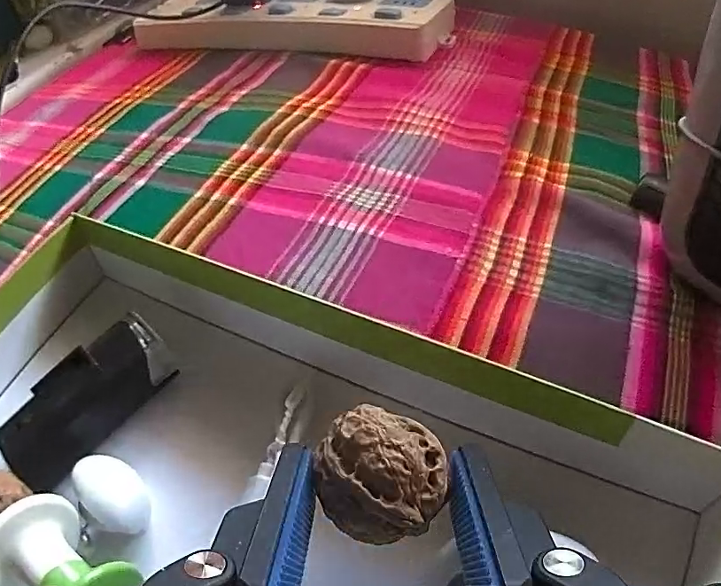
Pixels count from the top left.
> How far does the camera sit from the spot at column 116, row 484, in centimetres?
around 13.1 cm
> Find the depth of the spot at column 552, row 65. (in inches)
around 12.7 in
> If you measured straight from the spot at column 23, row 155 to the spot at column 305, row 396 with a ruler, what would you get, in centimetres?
around 27.7 cm
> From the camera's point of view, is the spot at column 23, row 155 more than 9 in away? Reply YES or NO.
YES
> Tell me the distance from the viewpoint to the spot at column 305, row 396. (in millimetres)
around 167 mm
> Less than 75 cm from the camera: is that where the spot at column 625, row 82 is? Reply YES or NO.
YES
